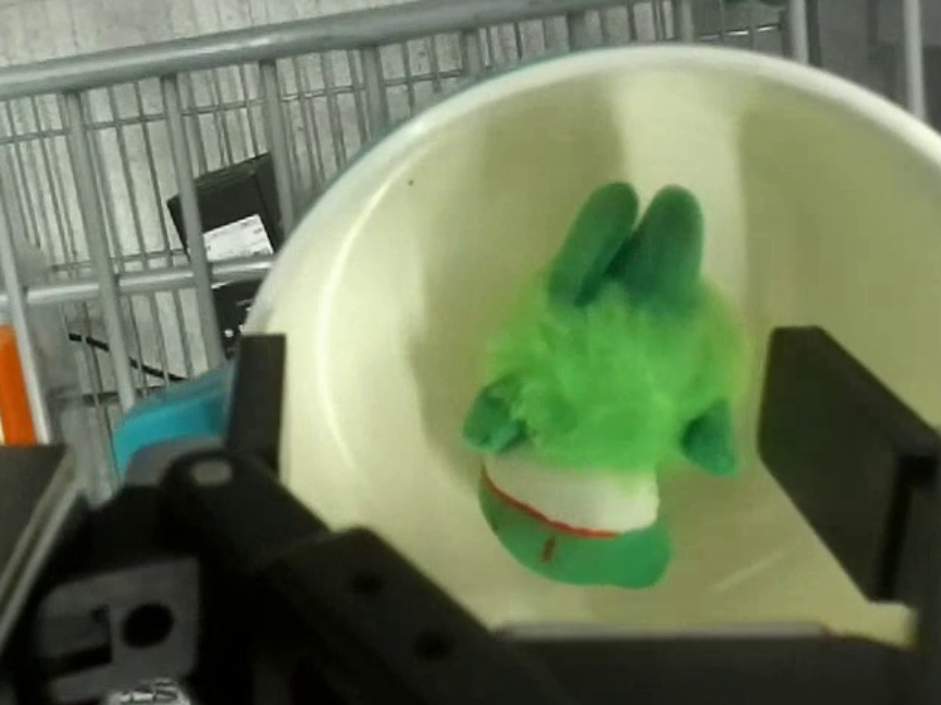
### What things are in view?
Green plush toy, cream round container, metal wire rack, black gripper

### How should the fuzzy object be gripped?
Close the jaws gently around its soft middle and lift it straight up.

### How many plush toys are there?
One

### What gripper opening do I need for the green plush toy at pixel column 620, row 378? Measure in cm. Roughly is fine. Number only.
5

